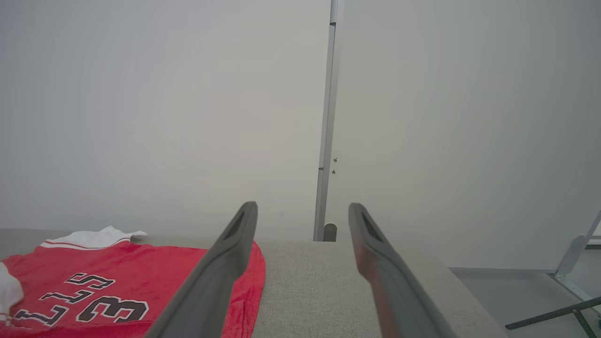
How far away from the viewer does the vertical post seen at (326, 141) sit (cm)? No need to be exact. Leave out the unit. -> 60
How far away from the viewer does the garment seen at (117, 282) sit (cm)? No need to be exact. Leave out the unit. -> 33
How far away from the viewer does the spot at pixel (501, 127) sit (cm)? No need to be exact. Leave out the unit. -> 62
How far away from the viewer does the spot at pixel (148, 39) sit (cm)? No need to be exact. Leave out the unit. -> 52
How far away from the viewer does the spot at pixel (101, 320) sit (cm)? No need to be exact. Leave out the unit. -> 27
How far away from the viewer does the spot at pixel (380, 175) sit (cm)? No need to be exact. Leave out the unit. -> 66
